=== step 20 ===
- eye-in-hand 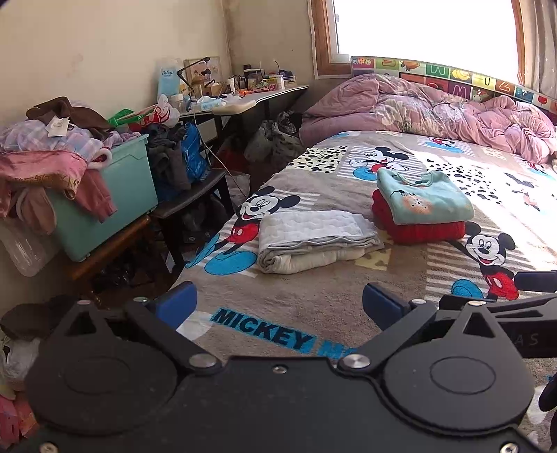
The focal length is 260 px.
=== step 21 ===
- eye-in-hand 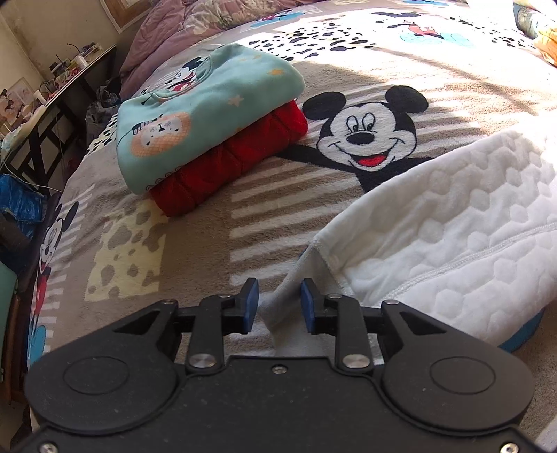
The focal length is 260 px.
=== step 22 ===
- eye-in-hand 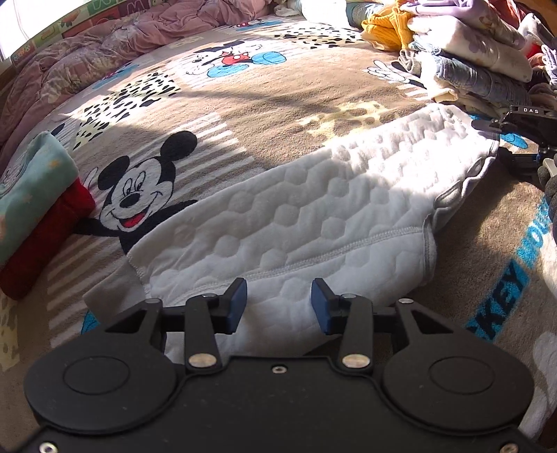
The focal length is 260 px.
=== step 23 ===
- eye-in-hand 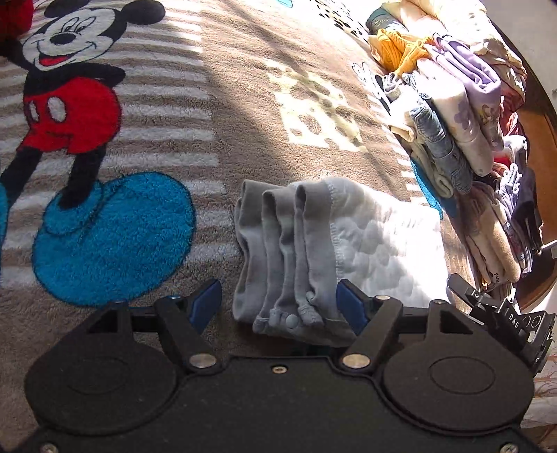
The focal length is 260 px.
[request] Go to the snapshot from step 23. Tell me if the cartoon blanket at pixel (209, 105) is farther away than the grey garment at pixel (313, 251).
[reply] Yes.
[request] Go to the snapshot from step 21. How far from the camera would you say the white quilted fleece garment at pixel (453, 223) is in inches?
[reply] 6.3
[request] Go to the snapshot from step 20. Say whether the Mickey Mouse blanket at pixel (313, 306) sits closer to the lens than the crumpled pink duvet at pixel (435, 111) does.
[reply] Yes.
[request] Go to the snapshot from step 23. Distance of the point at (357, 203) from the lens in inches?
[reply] 6.8
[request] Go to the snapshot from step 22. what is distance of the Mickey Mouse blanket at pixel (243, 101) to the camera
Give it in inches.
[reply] 15.3
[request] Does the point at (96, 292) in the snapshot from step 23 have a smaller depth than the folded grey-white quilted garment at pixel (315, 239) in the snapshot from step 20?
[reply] Yes.
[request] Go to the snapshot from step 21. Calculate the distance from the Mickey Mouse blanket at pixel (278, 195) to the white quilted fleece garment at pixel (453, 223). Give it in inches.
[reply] 6.4
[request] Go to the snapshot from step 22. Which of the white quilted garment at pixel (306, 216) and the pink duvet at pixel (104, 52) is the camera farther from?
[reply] pink duvet
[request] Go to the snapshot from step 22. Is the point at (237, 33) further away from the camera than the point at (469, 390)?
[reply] Yes.
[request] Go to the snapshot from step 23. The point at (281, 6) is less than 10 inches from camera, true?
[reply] No.
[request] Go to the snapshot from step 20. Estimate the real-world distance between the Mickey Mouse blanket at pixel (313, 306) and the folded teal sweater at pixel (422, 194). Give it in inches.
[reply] 13.8
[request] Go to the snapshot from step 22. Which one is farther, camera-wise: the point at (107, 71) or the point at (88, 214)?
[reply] point at (107, 71)
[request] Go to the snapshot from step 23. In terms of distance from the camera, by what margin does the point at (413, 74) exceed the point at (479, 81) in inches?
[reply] 5.3
